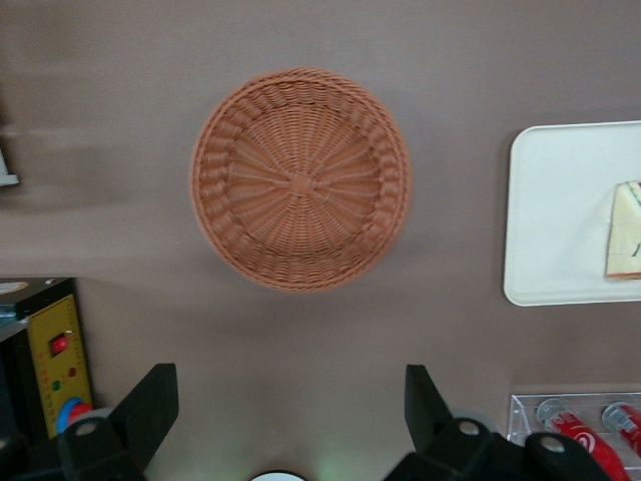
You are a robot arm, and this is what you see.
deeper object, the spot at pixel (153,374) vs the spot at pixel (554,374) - the spot at pixel (554,374)
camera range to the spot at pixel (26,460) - 0.099 meters
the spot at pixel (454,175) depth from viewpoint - 0.562 meters
